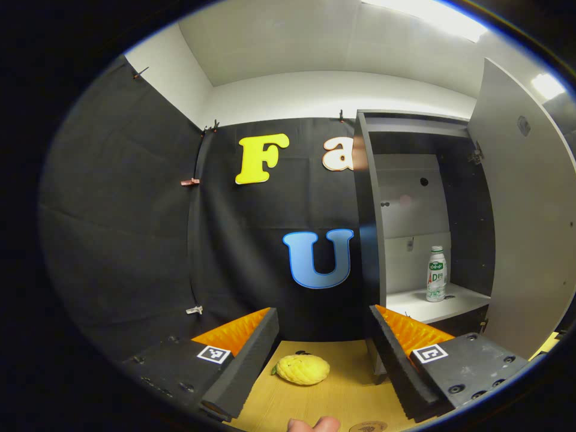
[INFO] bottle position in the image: (436, 273)
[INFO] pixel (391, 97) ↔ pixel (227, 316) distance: 188cm
